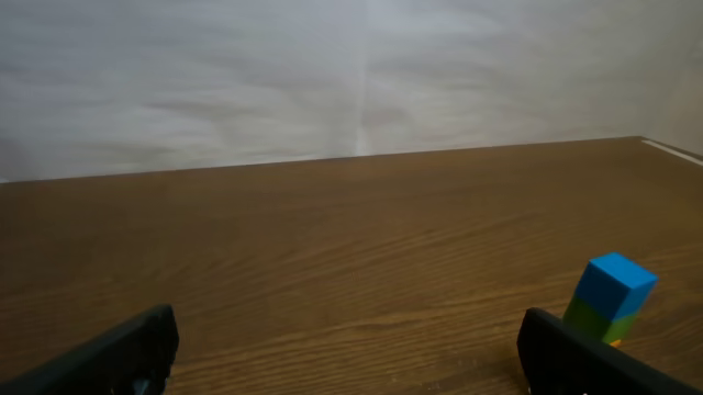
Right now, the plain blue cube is 8.1 in from the gripper tips.
